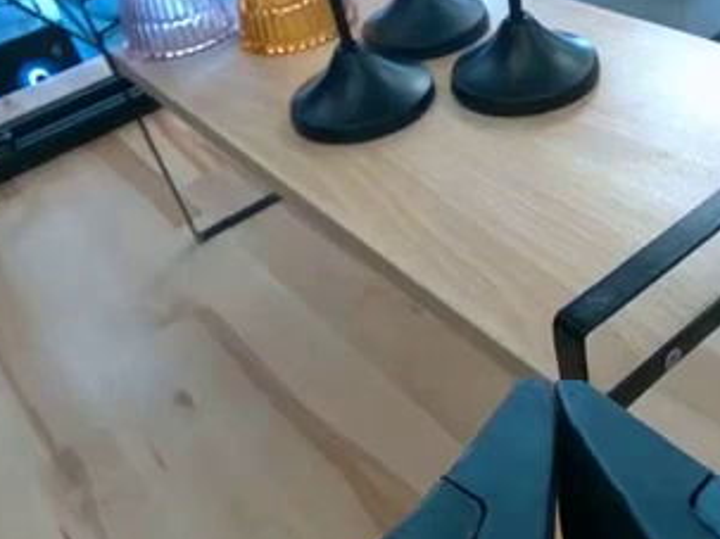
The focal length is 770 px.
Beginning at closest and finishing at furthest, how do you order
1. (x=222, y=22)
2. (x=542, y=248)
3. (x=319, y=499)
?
(x=542, y=248)
(x=319, y=499)
(x=222, y=22)

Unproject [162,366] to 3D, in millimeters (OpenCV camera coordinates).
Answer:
(-116, 59, 493)

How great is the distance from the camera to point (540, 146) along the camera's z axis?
0.31 meters

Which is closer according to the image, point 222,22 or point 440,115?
point 440,115

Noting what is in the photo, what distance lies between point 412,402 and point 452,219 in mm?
160

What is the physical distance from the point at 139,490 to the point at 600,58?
31.8cm

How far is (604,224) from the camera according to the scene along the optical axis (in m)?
0.26

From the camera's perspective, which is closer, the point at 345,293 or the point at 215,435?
the point at 215,435

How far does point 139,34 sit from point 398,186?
0.753 feet

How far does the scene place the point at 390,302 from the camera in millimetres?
481

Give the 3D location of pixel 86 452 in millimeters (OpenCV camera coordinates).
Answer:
(-148, 101, 453)

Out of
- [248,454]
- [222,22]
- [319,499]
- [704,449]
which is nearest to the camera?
[704,449]

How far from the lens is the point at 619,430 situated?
0.08 meters

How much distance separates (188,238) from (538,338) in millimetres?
408

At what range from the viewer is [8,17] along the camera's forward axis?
235.5 centimetres

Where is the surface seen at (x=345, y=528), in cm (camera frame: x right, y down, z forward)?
(-0.6, 12.3, 36.9)

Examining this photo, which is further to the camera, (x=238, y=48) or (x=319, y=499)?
(x=238, y=48)

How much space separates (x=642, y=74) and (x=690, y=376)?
0.16m

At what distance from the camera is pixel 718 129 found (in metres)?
0.28

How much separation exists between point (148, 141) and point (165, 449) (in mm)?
361

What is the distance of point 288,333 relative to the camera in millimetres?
485

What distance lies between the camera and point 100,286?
57.4 centimetres

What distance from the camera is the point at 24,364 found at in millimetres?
528
